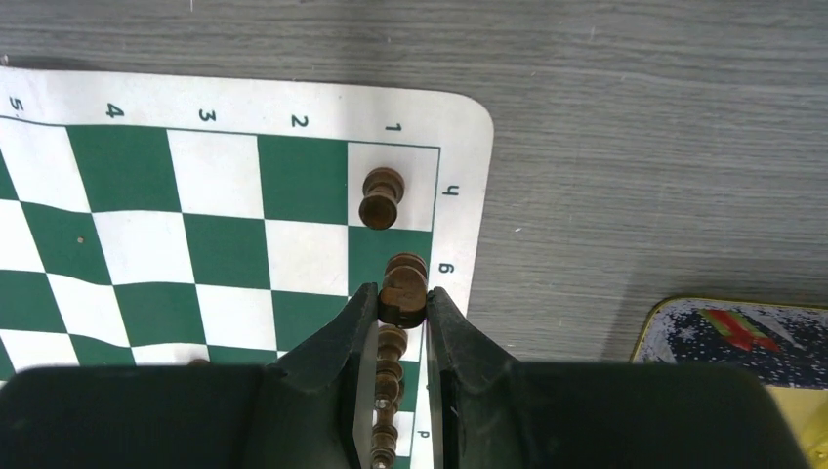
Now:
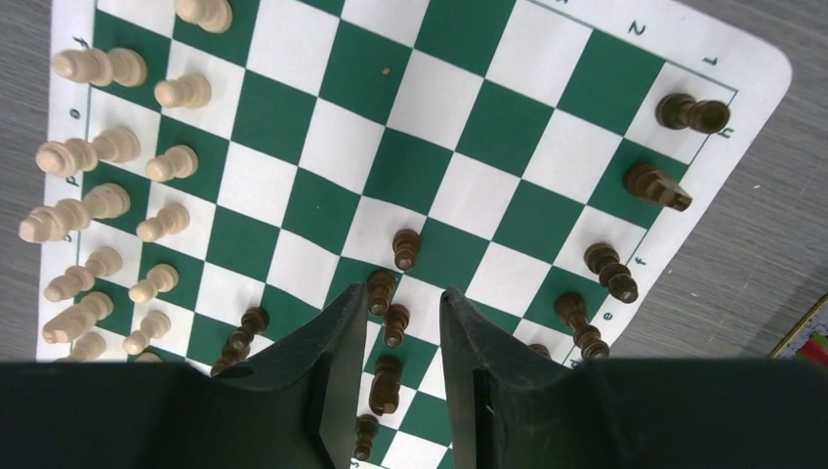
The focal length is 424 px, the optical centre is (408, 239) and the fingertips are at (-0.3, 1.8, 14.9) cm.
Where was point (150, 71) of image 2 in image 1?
out of view
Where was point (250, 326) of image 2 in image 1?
out of view
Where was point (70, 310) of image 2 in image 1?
out of view
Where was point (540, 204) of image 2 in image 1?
[303, 307]
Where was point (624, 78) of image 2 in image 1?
[315, 171]
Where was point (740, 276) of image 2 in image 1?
[549, 316]
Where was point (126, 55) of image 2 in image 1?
out of view
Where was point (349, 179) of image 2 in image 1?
[112, 336]
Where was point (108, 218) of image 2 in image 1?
out of view
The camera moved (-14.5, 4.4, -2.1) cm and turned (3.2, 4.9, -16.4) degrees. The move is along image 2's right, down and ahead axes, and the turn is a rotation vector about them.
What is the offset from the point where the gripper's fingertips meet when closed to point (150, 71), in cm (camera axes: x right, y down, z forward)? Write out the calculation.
In image 1: out of view, so can't triangulate
Depth ≈ 20.6 cm
Right of the camera ≈ -12.7 cm
Down from the camera ≈ -8.3 cm
Offset = (right, down, depth) − fingertips = (-12.7, -8.3, 20.6) − (-0.3, 1.8, 14.9) = (-12.4, -10.1, 5.7) cm
Is that point where the fingertips would close? no
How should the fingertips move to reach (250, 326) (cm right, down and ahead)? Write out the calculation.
In image 1: out of view, so can't triangulate
Depth ≈ 24.4 cm
Right of the camera = (x − centre x) × depth / focal length = (250 − 408) × 24.4 / 424 = -9.1 cm
Down from the camera = (y − centre y) × depth / focal length = (326 − 239) × 24.4 / 424 = 5.0 cm
Offset = (right, down, depth) − fingertips = (-9.1, 5.0, 24.4) − (-0.3, 1.8, 14.9) = (-8.8, 3.2, 9.5) cm
Is that point where the fingertips would close? no
